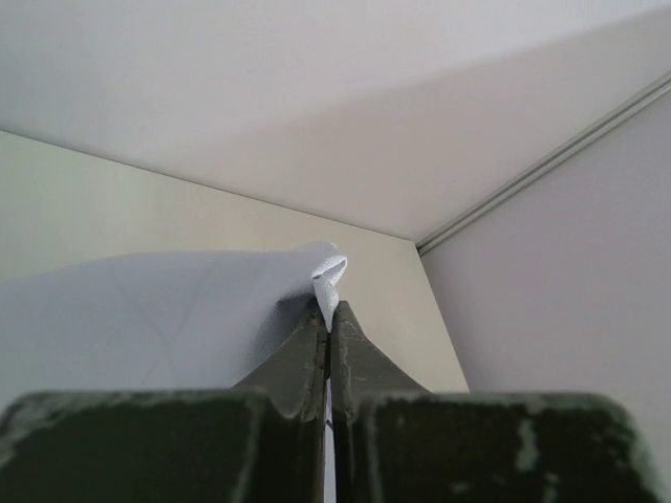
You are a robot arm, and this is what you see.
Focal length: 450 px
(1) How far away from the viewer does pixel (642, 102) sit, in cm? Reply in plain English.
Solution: From the viewpoint of this photo, pixel (642, 102) is 89.6 centimetres away.
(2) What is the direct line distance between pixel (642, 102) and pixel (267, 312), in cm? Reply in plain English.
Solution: From pixel (642, 102) to pixel (267, 312) it is 102.9 centimetres.
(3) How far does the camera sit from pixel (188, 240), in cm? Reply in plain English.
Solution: Relative to the camera, pixel (188, 240) sits at a depth of 71.9 centimetres.
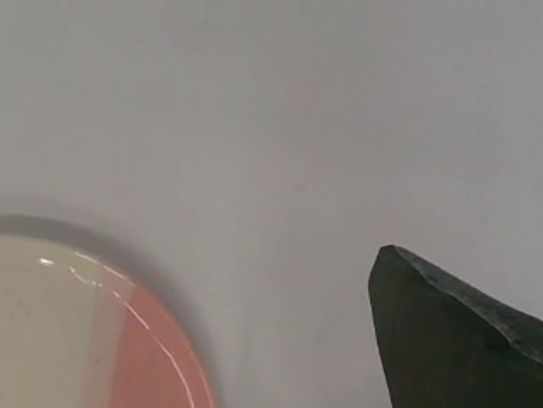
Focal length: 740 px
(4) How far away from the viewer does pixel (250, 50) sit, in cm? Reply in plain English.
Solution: From the viewpoint of this photo, pixel (250, 50) is 38.7 centimetres away.
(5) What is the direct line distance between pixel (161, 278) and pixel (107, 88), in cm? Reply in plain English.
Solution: From pixel (161, 278) to pixel (107, 88) it is 9.7 centimetres.
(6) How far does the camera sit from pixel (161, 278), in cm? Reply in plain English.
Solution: Relative to the camera, pixel (161, 278) sits at a depth of 35.5 centimetres.
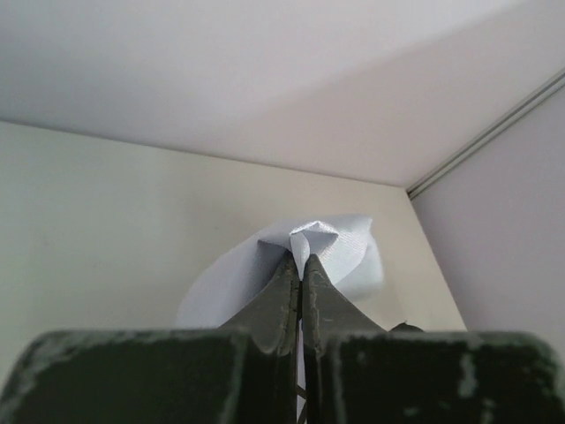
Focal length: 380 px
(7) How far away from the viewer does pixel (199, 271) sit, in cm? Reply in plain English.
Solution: From the viewpoint of this photo, pixel (199, 271) is 67.0 centimetres away.
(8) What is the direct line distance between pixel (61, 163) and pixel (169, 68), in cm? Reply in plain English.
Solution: From pixel (61, 163) to pixel (169, 68) it is 24.1 centimetres.
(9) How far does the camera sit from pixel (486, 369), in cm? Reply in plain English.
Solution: Relative to the camera, pixel (486, 369) sits at a depth of 3.0 centimetres.
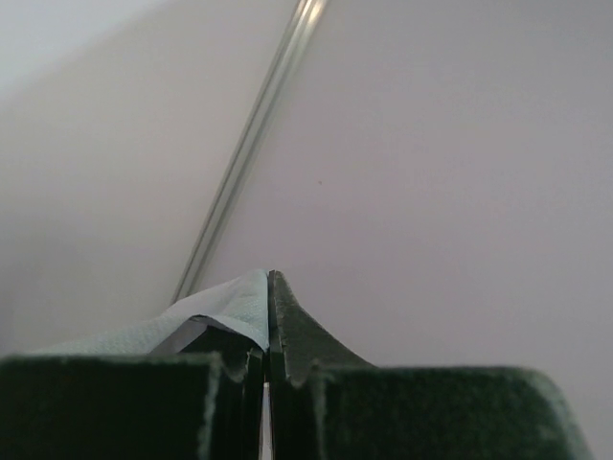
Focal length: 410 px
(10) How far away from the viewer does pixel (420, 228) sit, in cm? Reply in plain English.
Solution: From the viewpoint of this photo, pixel (420, 228) is 45.3 centimetres away.
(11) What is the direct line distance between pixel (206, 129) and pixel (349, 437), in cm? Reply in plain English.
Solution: From pixel (206, 129) to pixel (349, 437) it is 67.2 centimetres.
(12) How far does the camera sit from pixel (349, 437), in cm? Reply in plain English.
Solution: Relative to the camera, pixel (349, 437) sits at a depth of 2.9 centimetres.
